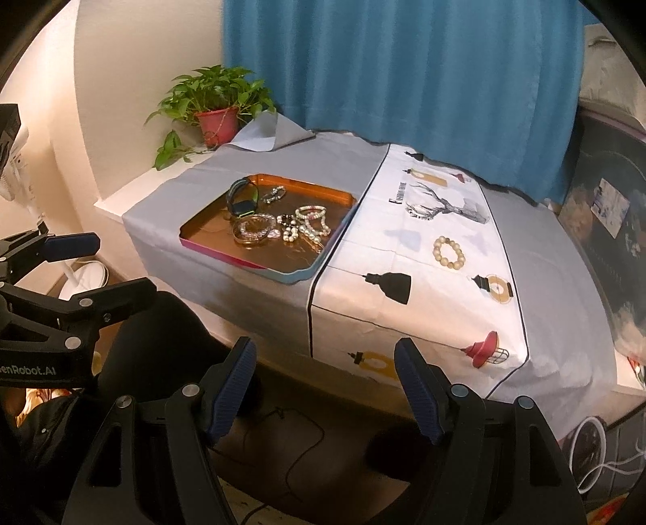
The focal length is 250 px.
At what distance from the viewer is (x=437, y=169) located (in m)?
0.679

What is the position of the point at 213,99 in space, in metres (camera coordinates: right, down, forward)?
(-0.354, -0.558, 0.597)

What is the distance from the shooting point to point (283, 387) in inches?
28.45

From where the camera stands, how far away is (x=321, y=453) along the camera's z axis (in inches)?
22.99

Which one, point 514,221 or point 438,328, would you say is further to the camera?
point 514,221

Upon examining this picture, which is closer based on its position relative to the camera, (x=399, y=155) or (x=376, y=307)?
(x=376, y=307)

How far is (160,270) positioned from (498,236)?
2.522 ft

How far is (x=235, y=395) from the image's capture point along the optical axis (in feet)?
0.267

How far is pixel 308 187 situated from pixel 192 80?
1.876 ft

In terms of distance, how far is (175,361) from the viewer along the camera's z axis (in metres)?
0.268

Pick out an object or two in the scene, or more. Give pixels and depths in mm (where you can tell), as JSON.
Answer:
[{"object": "green band", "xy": [242, 200]}, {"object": "potted plant", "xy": [216, 117], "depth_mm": 617}, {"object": "cream bead bracelet", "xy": [448, 252]}, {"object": "orange tray", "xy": [201, 226], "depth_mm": 413}]

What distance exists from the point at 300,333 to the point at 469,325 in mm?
258

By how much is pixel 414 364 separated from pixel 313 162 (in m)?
0.635

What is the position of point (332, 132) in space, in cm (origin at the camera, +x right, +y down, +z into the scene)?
(3.1, -53.3, 83.4)

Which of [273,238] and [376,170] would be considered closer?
[273,238]

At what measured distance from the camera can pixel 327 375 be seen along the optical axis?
1.977ft

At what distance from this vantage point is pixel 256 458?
1.827 feet

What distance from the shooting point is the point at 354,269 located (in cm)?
34.7
